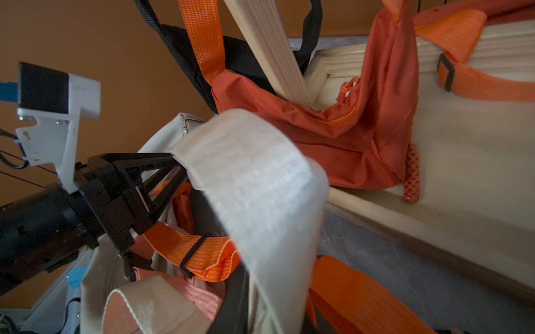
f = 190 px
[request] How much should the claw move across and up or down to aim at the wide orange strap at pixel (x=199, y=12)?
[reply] 2.5 in to the left and 5.1 in up
